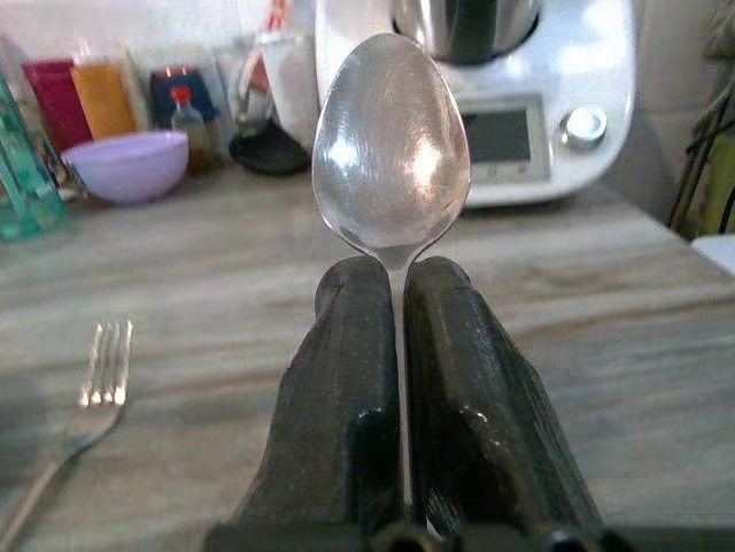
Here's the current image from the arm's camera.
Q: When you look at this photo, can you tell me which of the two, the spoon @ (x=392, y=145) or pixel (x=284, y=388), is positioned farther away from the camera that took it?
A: The spoon @ (x=392, y=145)
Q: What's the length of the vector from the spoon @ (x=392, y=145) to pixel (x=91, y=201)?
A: Around 530 mm
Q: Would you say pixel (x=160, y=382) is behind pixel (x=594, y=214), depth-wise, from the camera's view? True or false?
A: False
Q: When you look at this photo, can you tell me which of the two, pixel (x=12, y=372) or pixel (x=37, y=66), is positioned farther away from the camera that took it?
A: Pixel (x=37, y=66)
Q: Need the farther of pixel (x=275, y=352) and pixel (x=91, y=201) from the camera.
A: Pixel (x=91, y=201)
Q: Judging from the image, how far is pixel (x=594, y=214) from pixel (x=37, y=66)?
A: Around 643 mm
